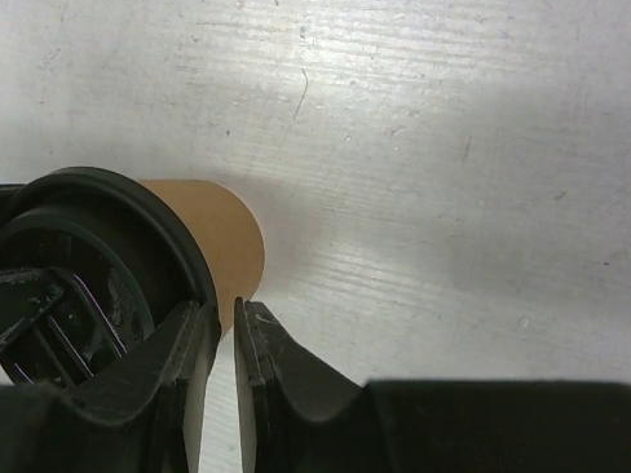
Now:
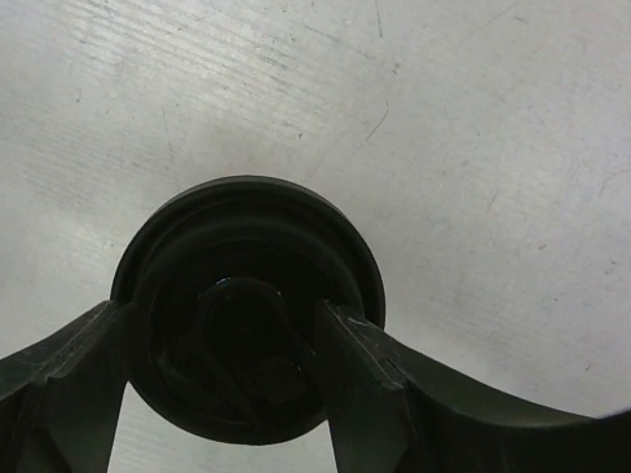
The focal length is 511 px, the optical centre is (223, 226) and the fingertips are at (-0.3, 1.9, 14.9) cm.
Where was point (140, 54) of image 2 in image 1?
[82, 99]
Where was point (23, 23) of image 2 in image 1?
[4, 101]
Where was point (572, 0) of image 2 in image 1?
out of view
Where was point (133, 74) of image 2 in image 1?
[81, 118]
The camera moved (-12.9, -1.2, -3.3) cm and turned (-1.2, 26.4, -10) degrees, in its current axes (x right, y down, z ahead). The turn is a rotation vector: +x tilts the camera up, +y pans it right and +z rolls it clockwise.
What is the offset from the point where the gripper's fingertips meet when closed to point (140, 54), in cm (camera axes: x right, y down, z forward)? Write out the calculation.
Same point in image 1: (82, 99)
Lens distortion: small
Corrected for the turn = (82, 99) rotated by (1.2, -26.4, 10) degrees = (-198, -3)
Disparity in x = -198 − 140 = -338 px
Pixels from centre = -198 − 223 = -421 px
Depth = (focal length × move right − pixels from centre × move ahead) ÷ disparity = (511 × (-12.9) − (-421) × (-3.3)) ÷ (-338) = (-6591.9 − 1389.3) ÷ (-338) = -7981.2 ÷ (-338) = 23.6 cm
Right of the camera = (x − centre x) × depth ÷ focal length = (140 − 223) × 23.6 ÷ 511 = -3.8 cm
Down from the camera = (y − centre y) × depth ÷ focal length = (54 − 226) × 23.6 ÷ 511 = -7.9 cm
Offset = (right, down, depth) − fingertips = (-3.8, -7.9, 23.6) − (-0.3, 1.9, 14.9) = (-3.5, -9.8, 8.7) cm
Would closing now pinch that exact spot? no
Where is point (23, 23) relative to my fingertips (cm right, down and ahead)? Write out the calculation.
Same point in image 1: (4, 101)
Lens distortion: small
Corrected for the turn = (4, 101) rotated by (1.2, -26.4, 10) degrees = (-335, -40)
Disparity in x = -335 − 23 = -358 px
Pixels from centre = -335 − 223 = -558 px
Depth = (focal length × move right − pixels from centre × move ahead) ÷ disparity = (511 × (-12.9) − (-558) × (-3.3)) ÷ (-358) = (-6591.9 − 1841.4) ÷ (-358) = -8433.3 ÷ (-358) = 23.6 cm
Right of the camera ≈ -9.3 cm
Down from the camera ≈ -9.5 cm
Offset = (right, down, depth) − fingertips = (-9.3, -9.5, 23.6) − (-0.3, 1.9, 14.9) = (-9.0, -11.4, 8.7) cm
Would closing now pinch that exact spot? no
